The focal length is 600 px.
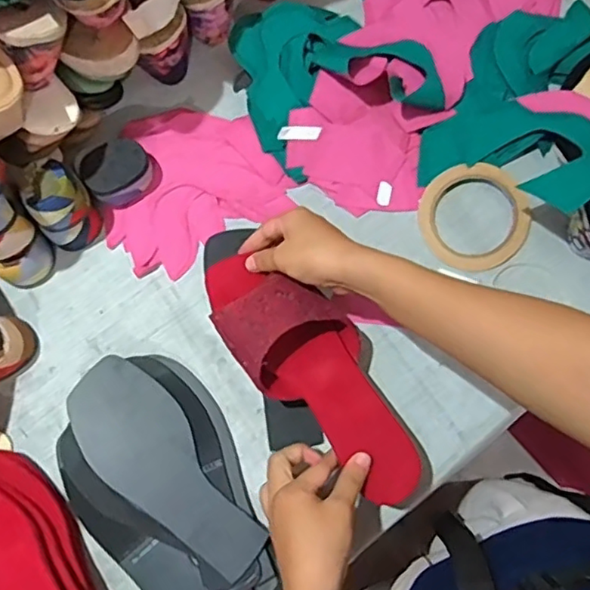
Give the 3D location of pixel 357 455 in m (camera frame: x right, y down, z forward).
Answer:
(0.049, 0.125, 0.469)

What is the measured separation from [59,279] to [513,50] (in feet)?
1.648

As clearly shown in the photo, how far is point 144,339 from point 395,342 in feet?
0.754

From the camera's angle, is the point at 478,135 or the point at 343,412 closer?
the point at 343,412

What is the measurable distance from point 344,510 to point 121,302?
282 mm

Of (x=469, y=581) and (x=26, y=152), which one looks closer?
(x=469, y=581)

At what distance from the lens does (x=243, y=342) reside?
496 mm

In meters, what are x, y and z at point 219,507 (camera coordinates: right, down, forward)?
(-0.063, 0.177, 0.510)

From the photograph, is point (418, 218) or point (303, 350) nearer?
point (303, 350)

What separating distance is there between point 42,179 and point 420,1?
1.356 feet

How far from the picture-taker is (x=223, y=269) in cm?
53.7

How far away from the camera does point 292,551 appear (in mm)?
419

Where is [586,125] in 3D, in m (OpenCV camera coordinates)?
(0.279, -0.163, 0.566)

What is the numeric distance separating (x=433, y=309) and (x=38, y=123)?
1.170ft

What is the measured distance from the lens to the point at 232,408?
54.5cm

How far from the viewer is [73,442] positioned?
0.521m

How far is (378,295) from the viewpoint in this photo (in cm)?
44.1

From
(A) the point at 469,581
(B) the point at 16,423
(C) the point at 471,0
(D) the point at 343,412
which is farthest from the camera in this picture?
(C) the point at 471,0

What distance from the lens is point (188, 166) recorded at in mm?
594

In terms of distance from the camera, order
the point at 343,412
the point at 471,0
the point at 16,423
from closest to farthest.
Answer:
the point at 343,412
the point at 16,423
the point at 471,0

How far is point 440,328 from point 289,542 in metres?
0.182

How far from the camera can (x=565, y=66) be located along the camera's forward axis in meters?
0.603

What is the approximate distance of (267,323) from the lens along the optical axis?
1.615ft
